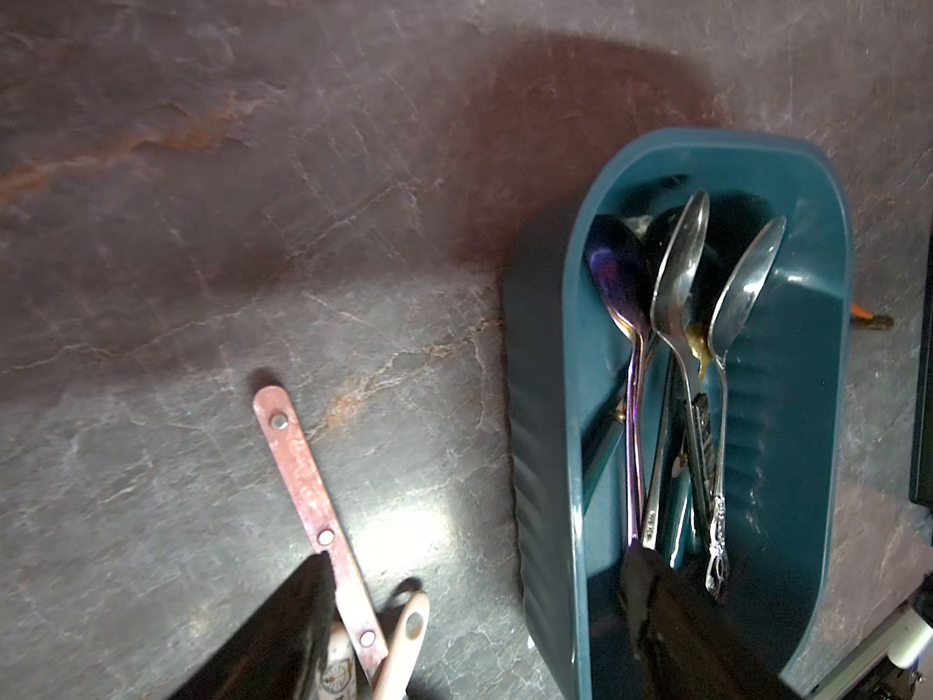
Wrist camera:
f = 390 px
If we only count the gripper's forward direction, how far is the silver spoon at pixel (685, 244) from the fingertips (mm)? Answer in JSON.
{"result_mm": 106}
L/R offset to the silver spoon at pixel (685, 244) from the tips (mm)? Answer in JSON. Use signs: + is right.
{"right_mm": 87}
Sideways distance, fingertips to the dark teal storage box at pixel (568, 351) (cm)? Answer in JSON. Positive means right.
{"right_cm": 2.6}
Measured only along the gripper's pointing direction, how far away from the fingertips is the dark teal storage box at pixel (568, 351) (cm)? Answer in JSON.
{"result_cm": 4.3}
